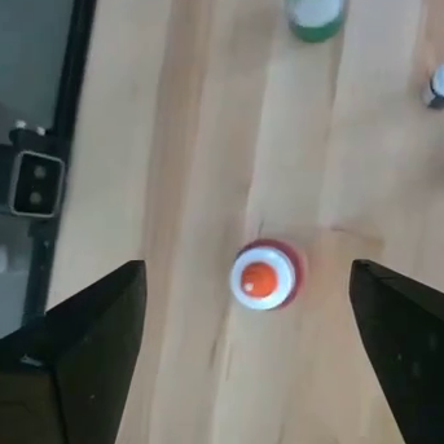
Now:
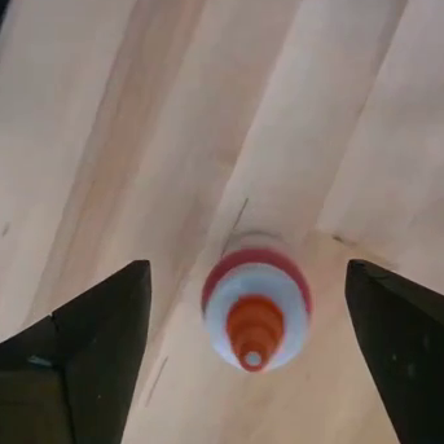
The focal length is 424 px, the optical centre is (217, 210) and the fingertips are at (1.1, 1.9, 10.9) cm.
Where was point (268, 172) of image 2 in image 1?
[274, 192]
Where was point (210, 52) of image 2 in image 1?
[215, 118]
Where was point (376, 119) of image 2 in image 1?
[342, 134]
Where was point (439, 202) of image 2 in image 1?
[404, 183]
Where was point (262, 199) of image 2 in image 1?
[274, 212]
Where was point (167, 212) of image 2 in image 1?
[209, 239]
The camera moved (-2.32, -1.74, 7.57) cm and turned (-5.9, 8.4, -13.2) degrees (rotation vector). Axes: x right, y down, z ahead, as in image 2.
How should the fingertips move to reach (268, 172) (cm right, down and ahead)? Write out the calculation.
Match in image 1: (274, 192)
Lens distortion: small
Without the rotation = (274, 192) rotated by (5.9, -8.4, 13.2) degrees = (220, 155)
Shift in x = 220 - 268 = -48 px
Pixels from centre = 220 - 217 = 3 px
Depth = (focal length × move right - pixels from centre × move ahead) / shift = (424 × (-2.32) - 3 × 7.57) / (-48) = (-983.68 - 22.71) / (-48) = -1006.39 / (-48) = 21.0 cm
Right of the camera = (x - centre x) × depth / focal length = (268 - 217) × 21.0 / 424 = 2.5 cm
Down from the camera = (y - centre y) × depth / focal length = (172 - 210) × 21.0 / 424 = -1.9 cm
From the fingertips = (right, down, depth) - fingertips = (2.5, -1.9, 21.0) - (1.1, 1.9, 10.9) = (1.4, -3.8, 10.1) cm
Is that point where the fingertips would close? no
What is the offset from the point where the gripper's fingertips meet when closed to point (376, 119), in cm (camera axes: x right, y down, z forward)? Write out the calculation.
Match in image 1: (342, 134)
Lens distortion: small
Without the rotation = (342, 134) rotated by (5.9, -8.4, 13.2) degrees = (298, 115)
Shift in x = 298 - 376 = -78 px
Pixels from centre = 298 - 217 = 81 px
Depth = (focal length × move right - pixels from centre × move ahead) / shift = (424 × (-2.32) - 81 × 7.57) / (-78) = (-983.68 - 613.17) / (-78) = -1596.85 / (-78) = 20.5 cm
Right of the camera = (x - centre x) × depth / focal length = (376 - 217) × 20.5 / 424 = 7.7 cm
Down from the camera = (y - centre y) × depth / focal length = (119 - 210) × 20.5 / 424 = -4.4 cm
From the fingertips = (right, down, depth) - fingertips = (7.7, -4.4, 20.5) - (1.1, 1.9, 10.9) = (6.6, -6.3, 9.6) cm
Is that point where the fingertips would close? no
